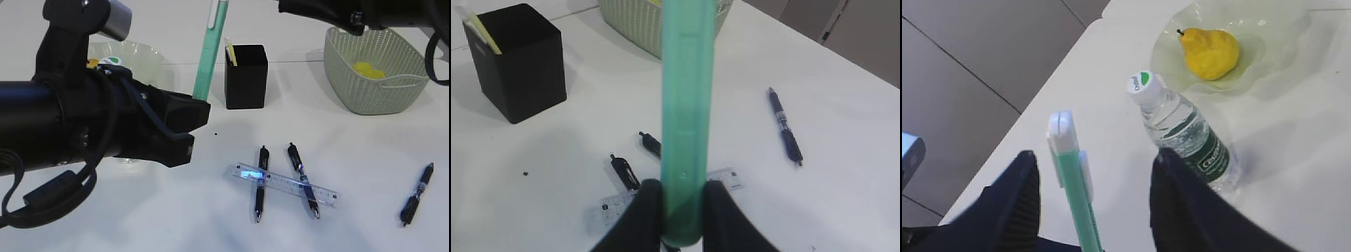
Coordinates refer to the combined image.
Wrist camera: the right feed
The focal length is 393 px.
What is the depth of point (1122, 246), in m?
0.501
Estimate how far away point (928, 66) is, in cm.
118.0
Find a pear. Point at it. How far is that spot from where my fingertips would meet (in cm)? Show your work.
Where the fingertips would meet: pixel (1091, 160), depth ≈ 12.1 cm
Pear: pixel (1209, 53), depth ≈ 54.5 cm
Forward = object depth - fingertip depth = 54.5 - 12.1 = 42.4 cm
Right of the fingertips ≈ 15.8 cm
Down from the fingertips ≈ -6.0 cm
Total distance = sqrt(forward^2 + right^2 + down^2) = sqrt(42.4^2 + 15.8^2 + (-6.0)^2) = 45.6 cm
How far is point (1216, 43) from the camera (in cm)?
54.7
